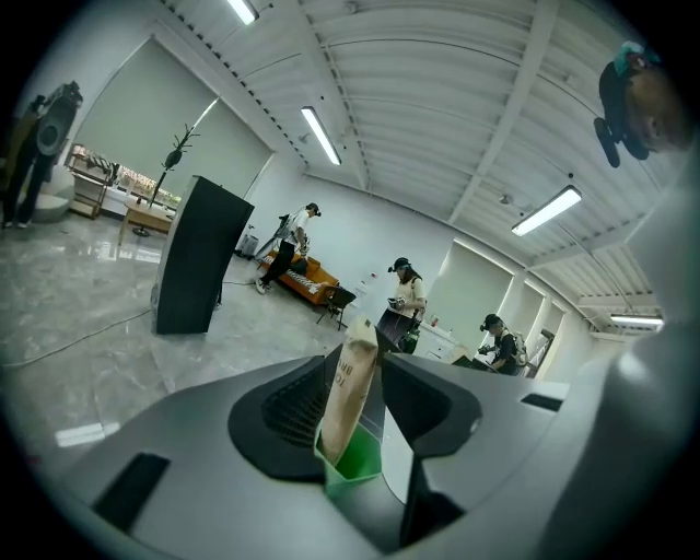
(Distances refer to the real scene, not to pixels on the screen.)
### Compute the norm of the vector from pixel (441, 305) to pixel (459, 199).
Approx. 6.4 feet.

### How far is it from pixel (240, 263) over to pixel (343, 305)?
Approx. 7.6 feet.

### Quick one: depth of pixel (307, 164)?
Approx. 12.5 feet.

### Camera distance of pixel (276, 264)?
Approx. 8.0 feet.

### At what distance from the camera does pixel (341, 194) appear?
Approx. 11.9 feet.

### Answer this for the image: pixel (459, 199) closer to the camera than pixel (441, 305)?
Yes.

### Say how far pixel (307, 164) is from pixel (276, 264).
Approx. 10.1 feet.

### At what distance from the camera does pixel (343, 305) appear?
Approx. 8.7 feet.

